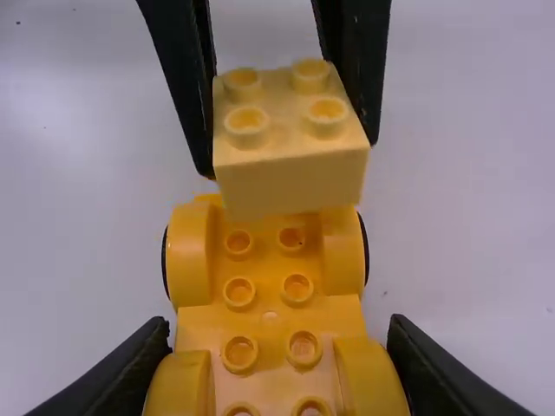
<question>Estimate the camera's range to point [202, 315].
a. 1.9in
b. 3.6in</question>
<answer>b.</answer>
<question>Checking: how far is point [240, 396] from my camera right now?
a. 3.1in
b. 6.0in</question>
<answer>a.</answer>
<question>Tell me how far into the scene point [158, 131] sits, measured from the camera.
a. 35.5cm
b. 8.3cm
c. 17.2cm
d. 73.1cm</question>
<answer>c.</answer>
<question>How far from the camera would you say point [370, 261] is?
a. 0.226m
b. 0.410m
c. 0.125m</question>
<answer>c.</answer>
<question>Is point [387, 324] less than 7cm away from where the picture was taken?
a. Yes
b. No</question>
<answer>b.</answer>
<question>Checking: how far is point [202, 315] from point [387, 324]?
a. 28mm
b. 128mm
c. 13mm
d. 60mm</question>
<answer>d.</answer>
